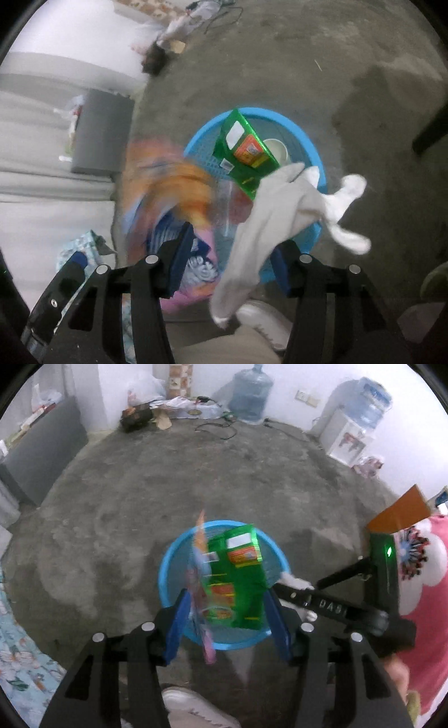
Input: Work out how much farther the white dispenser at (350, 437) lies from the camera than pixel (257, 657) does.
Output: Something like 12.5 inches.
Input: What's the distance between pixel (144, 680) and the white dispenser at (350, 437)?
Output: It comes to 54.3 inches.
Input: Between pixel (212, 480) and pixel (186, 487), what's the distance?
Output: About 4.3 inches apart.
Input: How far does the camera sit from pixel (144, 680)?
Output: Somewhere near 1.8 inches.
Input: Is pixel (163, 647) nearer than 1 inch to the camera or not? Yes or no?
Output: no
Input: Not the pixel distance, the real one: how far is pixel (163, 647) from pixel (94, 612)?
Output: Roughly 21.4 inches in a straight line.
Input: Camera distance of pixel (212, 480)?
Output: Close to 26.8 inches.
